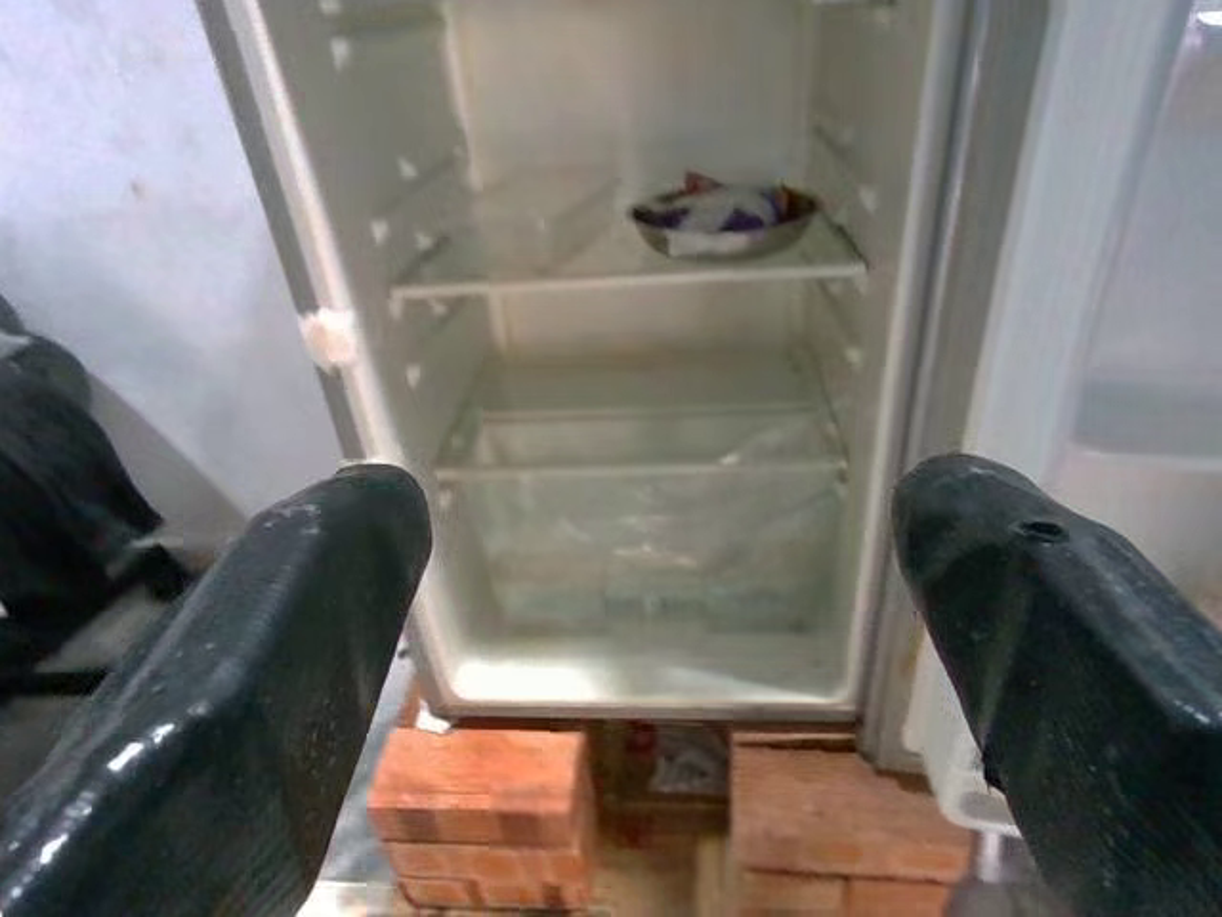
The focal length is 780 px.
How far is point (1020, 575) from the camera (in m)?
0.074
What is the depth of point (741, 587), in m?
0.811
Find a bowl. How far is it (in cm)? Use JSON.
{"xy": [724, 214], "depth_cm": 62.5}
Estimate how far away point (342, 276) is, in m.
0.570
